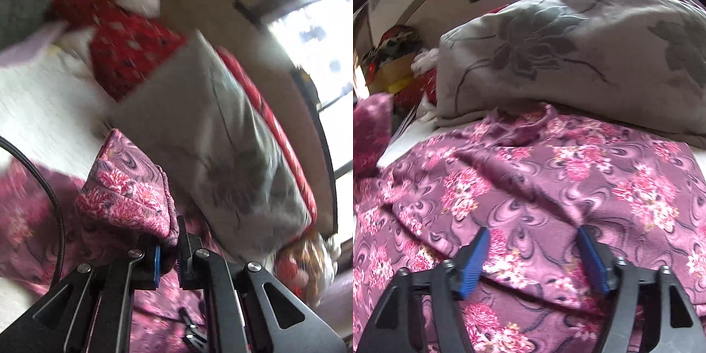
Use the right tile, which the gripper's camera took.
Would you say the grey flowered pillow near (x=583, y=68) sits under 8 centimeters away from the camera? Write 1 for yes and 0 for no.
0
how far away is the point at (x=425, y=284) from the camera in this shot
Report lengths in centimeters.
Its depth is about 5.7 centimeters.
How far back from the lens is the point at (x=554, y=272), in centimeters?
That's 9.4 centimeters.
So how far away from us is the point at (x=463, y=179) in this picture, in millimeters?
157 millimeters.
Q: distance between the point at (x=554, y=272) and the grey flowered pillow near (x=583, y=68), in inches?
8.9 inches or so.
